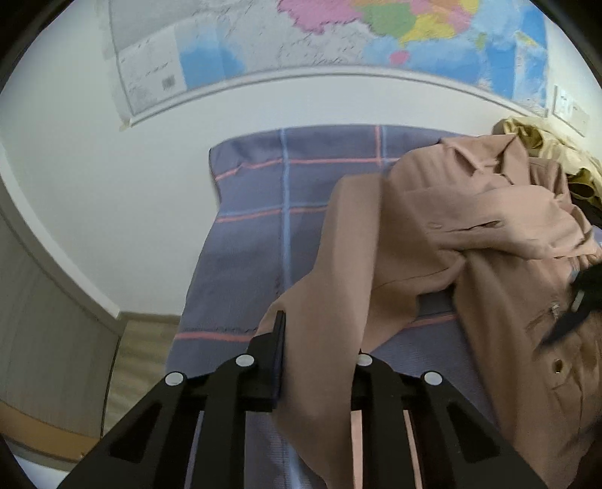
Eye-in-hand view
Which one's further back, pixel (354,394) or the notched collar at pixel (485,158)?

the notched collar at pixel (485,158)

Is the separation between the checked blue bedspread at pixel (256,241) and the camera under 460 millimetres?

yep

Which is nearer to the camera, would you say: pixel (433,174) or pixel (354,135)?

pixel (433,174)

